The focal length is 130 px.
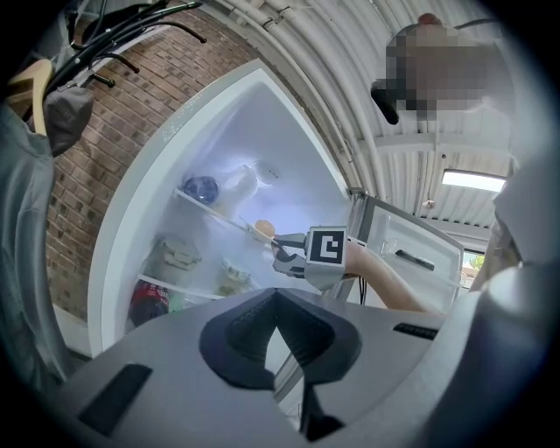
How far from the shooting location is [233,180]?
392 mm

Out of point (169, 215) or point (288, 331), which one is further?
point (169, 215)

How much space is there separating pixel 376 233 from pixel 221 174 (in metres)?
0.507

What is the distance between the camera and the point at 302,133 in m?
0.243

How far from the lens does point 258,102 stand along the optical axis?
0.202 m

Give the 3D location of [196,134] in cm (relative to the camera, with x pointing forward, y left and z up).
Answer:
(12.6, 9.9, 10.8)

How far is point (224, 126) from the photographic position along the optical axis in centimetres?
27.6

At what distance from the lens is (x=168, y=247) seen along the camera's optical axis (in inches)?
12.27

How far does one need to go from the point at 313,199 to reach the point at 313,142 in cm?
23.3

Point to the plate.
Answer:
(255, 230)

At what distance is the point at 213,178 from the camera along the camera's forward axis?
299 mm

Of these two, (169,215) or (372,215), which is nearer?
(372,215)

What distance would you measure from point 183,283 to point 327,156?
0.584 meters

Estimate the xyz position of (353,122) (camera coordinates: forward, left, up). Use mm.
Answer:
(1084, -788, 1083)

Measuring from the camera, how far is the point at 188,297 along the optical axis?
0.454 meters

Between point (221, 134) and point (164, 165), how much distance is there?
285mm

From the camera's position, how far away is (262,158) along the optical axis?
14.44 inches

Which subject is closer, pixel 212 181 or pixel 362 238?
pixel 212 181
